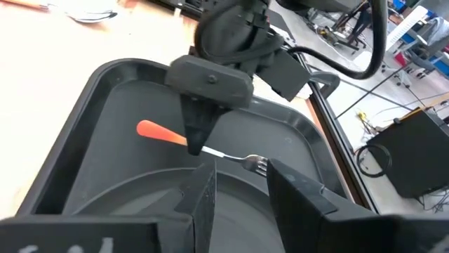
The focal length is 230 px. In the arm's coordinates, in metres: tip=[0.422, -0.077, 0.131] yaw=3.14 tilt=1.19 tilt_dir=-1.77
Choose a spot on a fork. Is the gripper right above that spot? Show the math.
Fork: at (242, 161)
Where the gripper would land: (168, 250)
Error right in the image ≈ 0.077 m
Error up in the image ≈ 0.115 m
Image right, in the arm's axes = (cos(yaw), sin(yaw)) = (cos(3.14), sin(3.14)) = (-1.000, 0.002)
Image up, in the arm's axes = (-sin(yaw), cos(yaw)) = (-0.002, -1.000)
Move = error right * image right + error up * image up = 0.077 * (-1.000, 0.002) + 0.115 * (-0.002, -1.000) = (-0.077, -0.115) m
Target = tip + move = (0.422, -0.077) + (-0.077, -0.115) = (0.345, -0.192) m
Length of the move = sqrt((-0.077)^2 + (-0.115)^2) = 0.138 m
Lined up (within 0.02 m)? 0.138 >= 0.02, so no
